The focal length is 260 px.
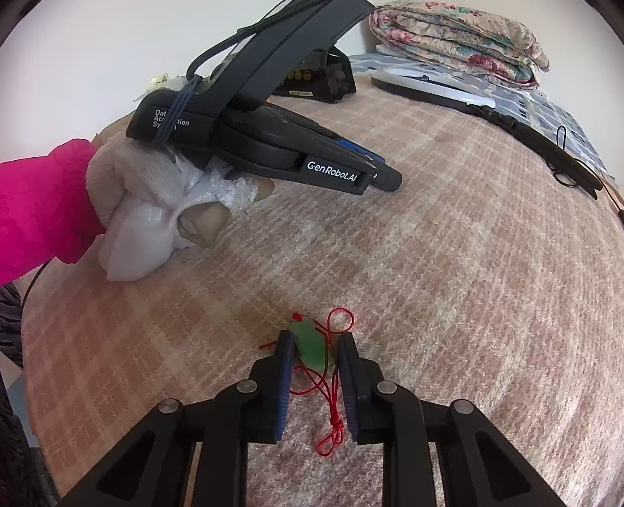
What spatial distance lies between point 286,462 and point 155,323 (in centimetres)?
11.2

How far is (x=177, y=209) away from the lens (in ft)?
0.42

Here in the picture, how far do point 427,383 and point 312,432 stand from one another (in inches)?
2.30

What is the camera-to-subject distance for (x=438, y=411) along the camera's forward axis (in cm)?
6.5

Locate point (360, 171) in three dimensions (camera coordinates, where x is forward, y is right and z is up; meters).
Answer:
(0.130, 0.025, 0.044)

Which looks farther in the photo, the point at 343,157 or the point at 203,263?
the point at 203,263

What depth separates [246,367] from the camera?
0.382 feet

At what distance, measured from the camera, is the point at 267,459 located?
0.09 meters

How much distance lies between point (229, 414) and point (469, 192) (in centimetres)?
22.3

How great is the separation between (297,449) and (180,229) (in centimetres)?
13.6

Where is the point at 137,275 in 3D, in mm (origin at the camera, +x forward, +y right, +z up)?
(151, -123, -13)

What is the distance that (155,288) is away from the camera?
0.500ft

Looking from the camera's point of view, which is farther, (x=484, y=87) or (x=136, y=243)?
(x=484, y=87)

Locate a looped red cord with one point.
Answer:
(331, 398)

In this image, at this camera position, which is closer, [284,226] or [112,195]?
[112,195]

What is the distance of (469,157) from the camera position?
0.22 m

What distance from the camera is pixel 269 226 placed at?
176 mm

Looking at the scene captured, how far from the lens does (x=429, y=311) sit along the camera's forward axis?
0.12 meters
